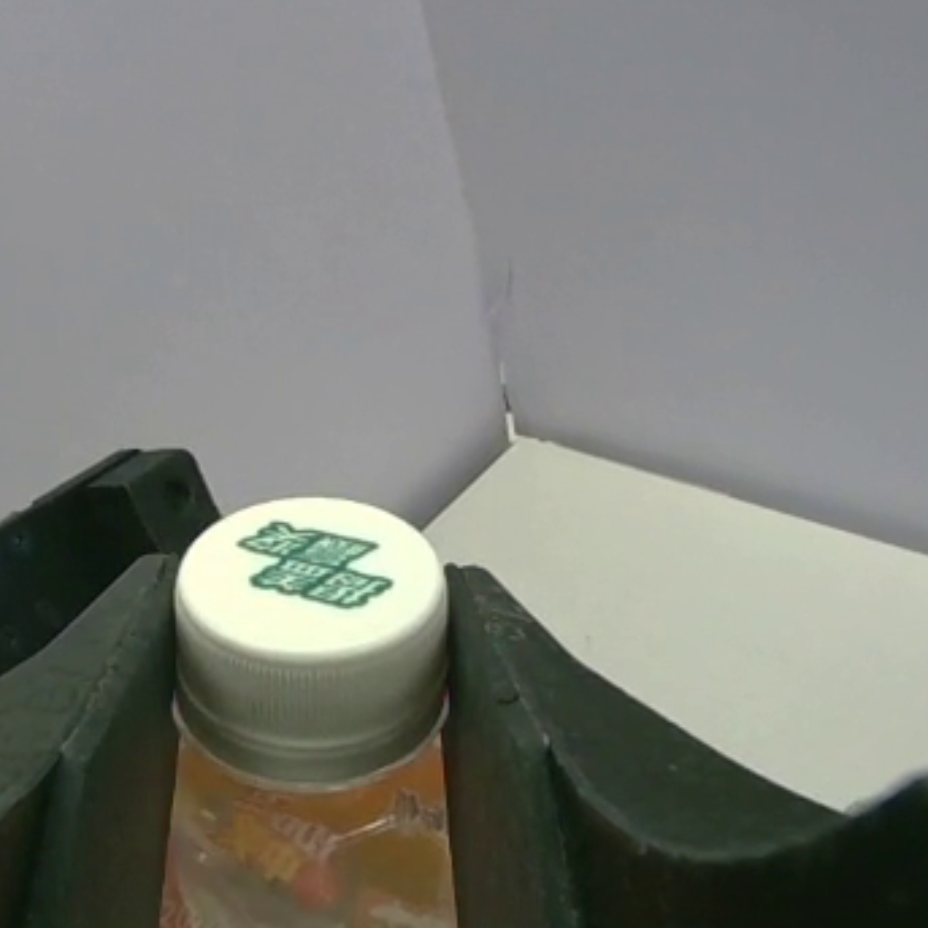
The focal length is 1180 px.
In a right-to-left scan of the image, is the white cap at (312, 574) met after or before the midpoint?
after
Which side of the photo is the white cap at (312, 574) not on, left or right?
right
